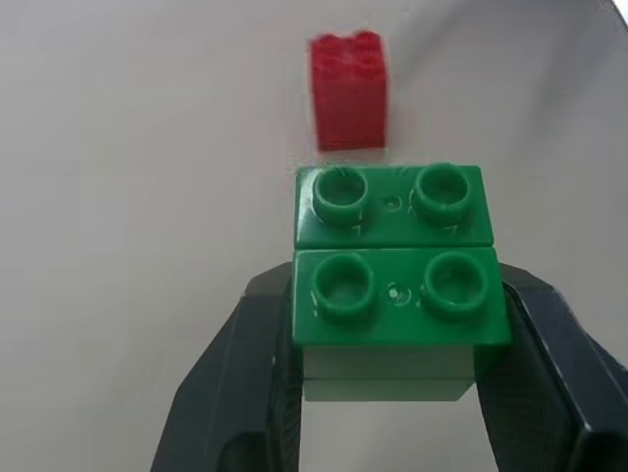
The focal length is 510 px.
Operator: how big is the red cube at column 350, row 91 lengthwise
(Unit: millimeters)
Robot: About 49 millimeters
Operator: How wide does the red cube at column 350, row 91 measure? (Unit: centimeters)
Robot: About 3.0 centimeters
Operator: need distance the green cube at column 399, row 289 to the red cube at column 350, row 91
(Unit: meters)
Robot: About 0.148 meters
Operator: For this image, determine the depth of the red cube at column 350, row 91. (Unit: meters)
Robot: About 0.207 meters
